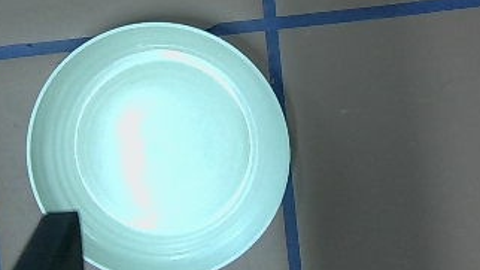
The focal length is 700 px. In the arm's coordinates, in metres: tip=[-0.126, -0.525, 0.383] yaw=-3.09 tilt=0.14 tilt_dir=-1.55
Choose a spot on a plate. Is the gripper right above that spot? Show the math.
Plate: at (157, 136)
Where the gripper would land: (265, 78)
Offset right in the image: about -0.083 m
Offset up in the image: about -0.045 m
Image right, in the arm's axes = (cos(yaw), sin(yaw)) = (cos(-3.09), sin(-3.09)) = (-0.999, -0.052)
Image up, in the arm's axes = (-sin(yaw), cos(yaw)) = (0.052, -0.999)
Move = offset right * image right + offset up * image up = -0.083 * (-0.999, -0.052) + (-0.045) * (0.052, -0.999) = (0.081, 0.049) m
Goal = tip + move = (-0.126, -0.525) + (0.081, 0.049) = (-0.045, -0.476) m
Distance to move = sqrt(0.081^2 + 0.049^2) = 0.095 m
Lined up (within 0.02 m)? 0.095 >= 0.02, so no
